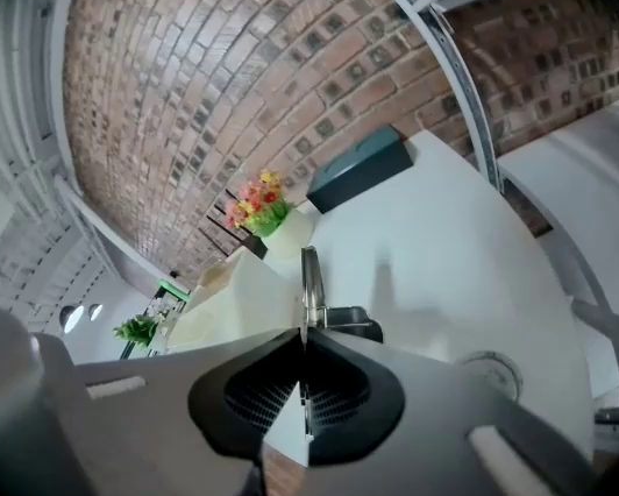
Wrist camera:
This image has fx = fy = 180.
What's the range from the camera to the surface at 262,217, in inches? Roughly is fine. Spell it out. -> Thirteen inches
Distance between the surface at 237,90 and the surface at 287,263 please
(Unit: inches) Roughly is fine. Spell it out. -> Nineteen inches
The surface at 287,263 — depth, in inches? Roughly is fine. Spell it out. -> Sixteen inches
Which one is closer to the lens, the surface at 287,154 or the surface at 149,227, in this image? -> The surface at 287,154
Distance of the surface at 250,153 from camera < 40 inches? Answer yes or no. -> Yes
Which is the closer of the two, the surface at 403,234 or the surface at 237,90? -> The surface at 403,234
Taking depth into account, what's the distance between the surface at 403,234 and the surface at 287,154, in inches? Roughly is fine. Spell it out. -> Sixteen inches
